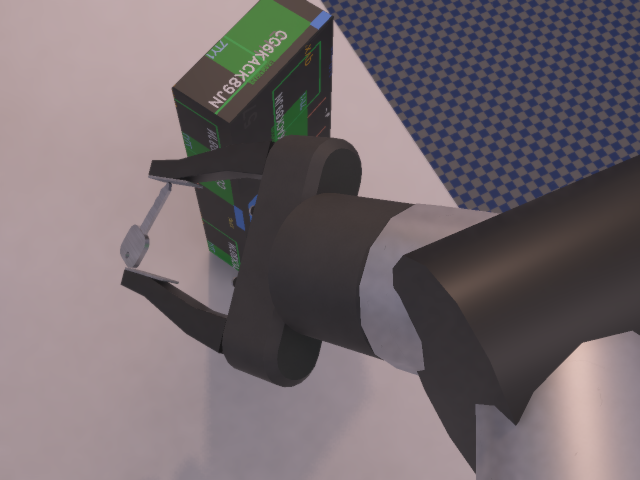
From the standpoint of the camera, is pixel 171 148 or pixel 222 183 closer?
pixel 222 183

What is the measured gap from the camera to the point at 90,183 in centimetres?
68.6

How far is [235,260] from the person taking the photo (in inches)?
25.13

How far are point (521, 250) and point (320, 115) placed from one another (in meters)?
0.32

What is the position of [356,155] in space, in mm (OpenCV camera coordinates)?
(16, -38, 408)

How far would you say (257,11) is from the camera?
50.9 cm

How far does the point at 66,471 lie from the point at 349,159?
1.032ft

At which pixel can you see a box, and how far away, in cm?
(255, 103), 48.6 cm

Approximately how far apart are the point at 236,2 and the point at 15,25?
0.18m

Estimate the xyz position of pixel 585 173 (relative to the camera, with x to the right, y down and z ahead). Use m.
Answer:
(0.428, -0.107, 1.470)

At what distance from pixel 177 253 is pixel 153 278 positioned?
0.568ft

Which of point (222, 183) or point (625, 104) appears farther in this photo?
point (625, 104)

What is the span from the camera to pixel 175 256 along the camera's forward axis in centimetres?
65.9

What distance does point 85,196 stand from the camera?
26.80 inches

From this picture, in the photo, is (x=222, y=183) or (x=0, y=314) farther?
(x=0, y=314)

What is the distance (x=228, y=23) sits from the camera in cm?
75.6

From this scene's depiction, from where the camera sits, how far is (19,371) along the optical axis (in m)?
0.62

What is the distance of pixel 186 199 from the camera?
680mm
